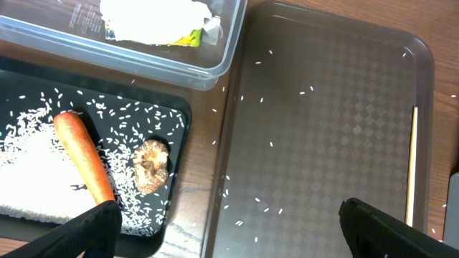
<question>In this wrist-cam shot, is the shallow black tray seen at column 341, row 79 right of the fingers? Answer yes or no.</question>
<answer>Yes</answer>
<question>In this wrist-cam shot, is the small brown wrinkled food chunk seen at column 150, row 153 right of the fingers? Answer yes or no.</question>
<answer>No</answer>
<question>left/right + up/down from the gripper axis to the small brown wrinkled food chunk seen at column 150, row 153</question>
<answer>Left by 9.7 cm, down by 7.9 cm</answer>
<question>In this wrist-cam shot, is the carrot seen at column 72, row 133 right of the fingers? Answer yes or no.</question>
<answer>No</answer>
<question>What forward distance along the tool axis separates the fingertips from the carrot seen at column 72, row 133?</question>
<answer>16.5 cm</answer>
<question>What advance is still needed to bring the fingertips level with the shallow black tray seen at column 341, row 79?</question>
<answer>26.8 cm</answer>
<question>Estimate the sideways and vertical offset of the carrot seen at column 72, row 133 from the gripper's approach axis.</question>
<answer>Left by 18.2 cm, down by 4.9 cm</answer>
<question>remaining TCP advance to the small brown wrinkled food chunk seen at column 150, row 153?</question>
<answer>16.9 cm</answer>
